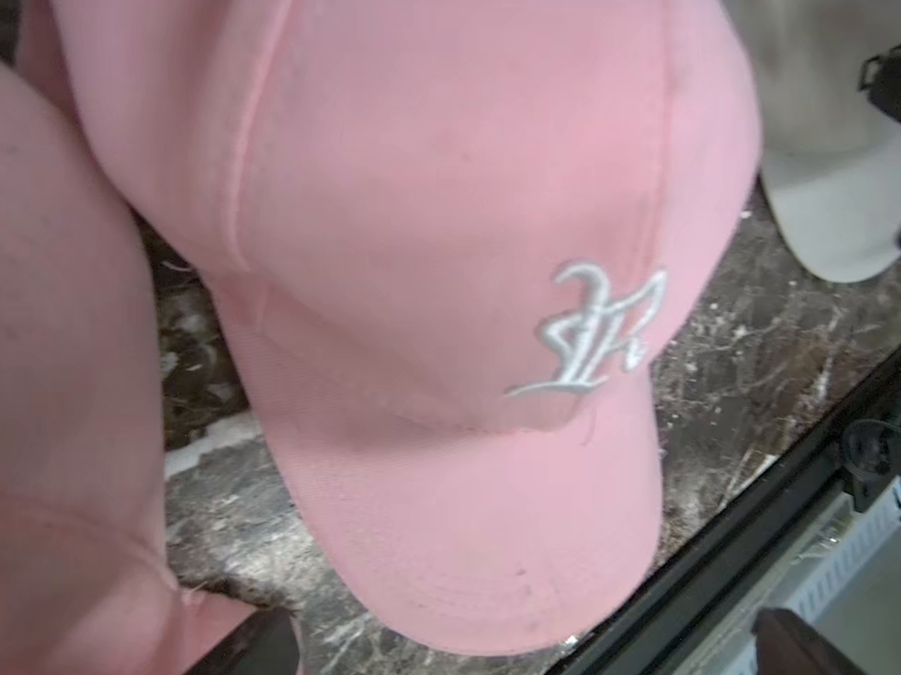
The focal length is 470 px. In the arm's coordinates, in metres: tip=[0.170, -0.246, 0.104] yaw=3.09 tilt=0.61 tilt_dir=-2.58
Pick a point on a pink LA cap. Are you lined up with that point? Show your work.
Pink LA cap: at (434, 144)
Spot straight below the gripper: (421, 507)
Gap right in the image ≈ -0.013 m, ignoring height (the point only appears right of the landing spot because of the viewpoint)
Gap up in the image ≈ 0.086 m
Image right, in the arm's axes = (cos(yaw), sin(yaw)) = (cos(3.09), sin(3.09)) = (-0.999, 0.052)
Image up, in the arm's axes = (-sin(yaw), cos(yaw)) = (-0.052, -0.999)
Move = gap right * image right + gap up * image up = -0.013 * (-0.999, 0.052) + 0.086 * (-0.052, -0.999) = (0.009, -0.087) m
Goal = tip + move = (0.170, -0.246) + (0.009, -0.087) = (0.179, -0.333) m
Length of the move = sqrt(0.009^2 + (-0.087)^2) = 0.087 m
Lined up (within 0.02 m)? 0.087 >= 0.02, so no
